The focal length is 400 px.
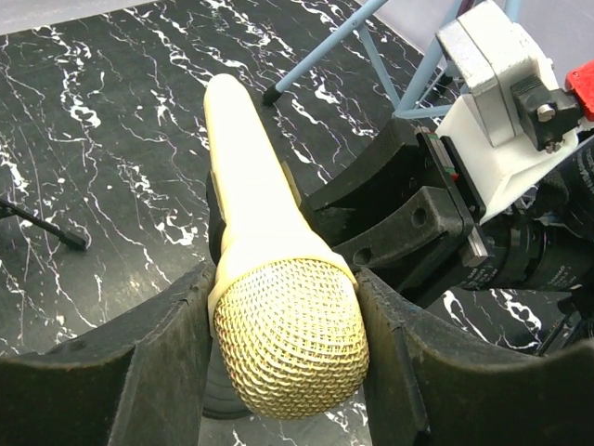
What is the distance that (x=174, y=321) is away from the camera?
95 mm

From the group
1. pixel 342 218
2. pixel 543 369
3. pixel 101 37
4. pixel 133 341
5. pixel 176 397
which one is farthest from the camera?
pixel 101 37

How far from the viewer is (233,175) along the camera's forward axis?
0.169 metres

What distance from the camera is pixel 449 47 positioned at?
6.10 inches

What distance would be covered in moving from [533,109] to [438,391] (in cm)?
10.8

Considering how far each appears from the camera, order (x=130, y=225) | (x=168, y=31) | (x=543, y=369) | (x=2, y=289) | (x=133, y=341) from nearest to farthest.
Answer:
(x=543, y=369)
(x=133, y=341)
(x=2, y=289)
(x=130, y=225)
(x=168, y=31)

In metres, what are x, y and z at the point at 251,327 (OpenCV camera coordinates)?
(-0.013, 0.029, 0.111)

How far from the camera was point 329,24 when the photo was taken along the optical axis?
0.688 meters

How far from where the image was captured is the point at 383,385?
4.03 inches

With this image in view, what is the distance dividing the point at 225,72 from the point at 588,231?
49.2 cm

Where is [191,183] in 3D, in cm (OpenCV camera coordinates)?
(-11.9, -4.4, 44.9)

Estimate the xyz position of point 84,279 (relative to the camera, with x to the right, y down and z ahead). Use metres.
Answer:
(-0.197, 0.052, 0.366)

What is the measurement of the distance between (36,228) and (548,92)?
421 millimetres

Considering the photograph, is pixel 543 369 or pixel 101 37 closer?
pixel 543 369

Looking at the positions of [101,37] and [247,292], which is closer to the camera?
[247,292]

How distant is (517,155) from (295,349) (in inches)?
4.70

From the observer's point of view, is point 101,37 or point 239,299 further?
point 101,37

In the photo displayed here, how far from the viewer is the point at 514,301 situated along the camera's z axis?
0.460 m

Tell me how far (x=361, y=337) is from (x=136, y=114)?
45.8cm

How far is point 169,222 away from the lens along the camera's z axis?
0.417 metres

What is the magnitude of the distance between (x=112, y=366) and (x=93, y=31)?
62.3cm

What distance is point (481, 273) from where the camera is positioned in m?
0.208

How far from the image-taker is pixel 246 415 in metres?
0.335

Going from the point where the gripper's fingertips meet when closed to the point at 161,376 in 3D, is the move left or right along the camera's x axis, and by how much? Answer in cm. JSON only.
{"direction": "left", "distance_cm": 2.4}

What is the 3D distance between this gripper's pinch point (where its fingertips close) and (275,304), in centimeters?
3.7

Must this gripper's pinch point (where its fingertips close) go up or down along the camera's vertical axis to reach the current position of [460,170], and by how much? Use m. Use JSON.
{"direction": "up", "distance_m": 0.043}

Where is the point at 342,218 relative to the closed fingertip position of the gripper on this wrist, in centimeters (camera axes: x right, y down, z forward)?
(2.9, -2.1, 7.2)
